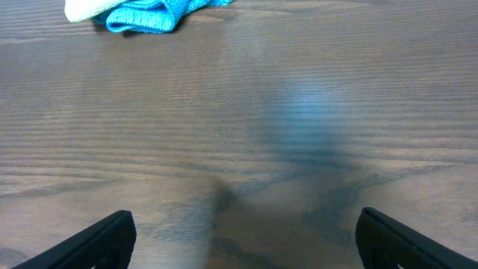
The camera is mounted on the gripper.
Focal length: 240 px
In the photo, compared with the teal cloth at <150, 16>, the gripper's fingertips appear lower.
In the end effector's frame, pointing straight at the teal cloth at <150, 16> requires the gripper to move up.
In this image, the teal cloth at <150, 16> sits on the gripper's left.
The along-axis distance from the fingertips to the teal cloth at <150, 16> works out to 21.3 centimetres.
